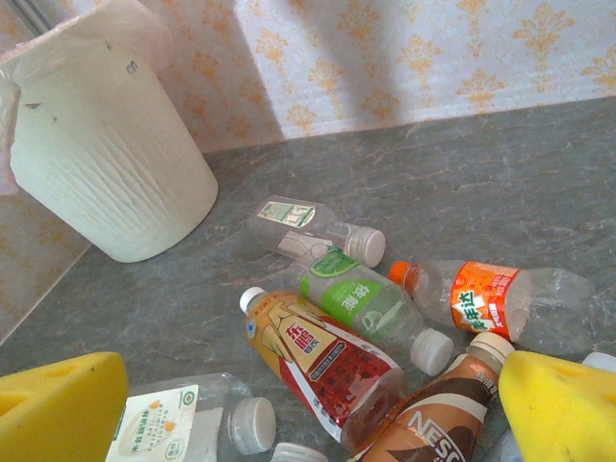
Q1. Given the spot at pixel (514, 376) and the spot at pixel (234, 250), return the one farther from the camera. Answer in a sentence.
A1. Comparing the spot at pixel (234, 250) and the spot at pixel (514, 376), the more distant object is the spot at pixel (234, 250).

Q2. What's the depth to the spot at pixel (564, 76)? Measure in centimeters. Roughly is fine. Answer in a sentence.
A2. The photo places the spot at pixel (564, 76) at a depth of 46 cm.

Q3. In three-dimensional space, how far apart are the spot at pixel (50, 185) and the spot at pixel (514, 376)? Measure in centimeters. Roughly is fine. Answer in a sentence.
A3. The Euclidean distance from the spot at pixel (50, 185) to the spot at pixel (514, 376) measures 53 cm.

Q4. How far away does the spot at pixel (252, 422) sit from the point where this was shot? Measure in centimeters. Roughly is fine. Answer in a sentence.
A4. Along the camera's viewing axis, the spot at pixel (252, 422) is 29 cm out.

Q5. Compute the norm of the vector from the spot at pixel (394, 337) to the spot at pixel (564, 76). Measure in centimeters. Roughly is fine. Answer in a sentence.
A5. The spot at pixel (394, 337) and the spot at pixel (564, 76) are 40 cm apart.

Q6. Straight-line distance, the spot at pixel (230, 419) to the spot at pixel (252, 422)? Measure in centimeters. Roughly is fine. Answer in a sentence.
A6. As the crow flies, the spot at pixel (230, 419) to the spot at pixel (252, 422) is 2 cm.

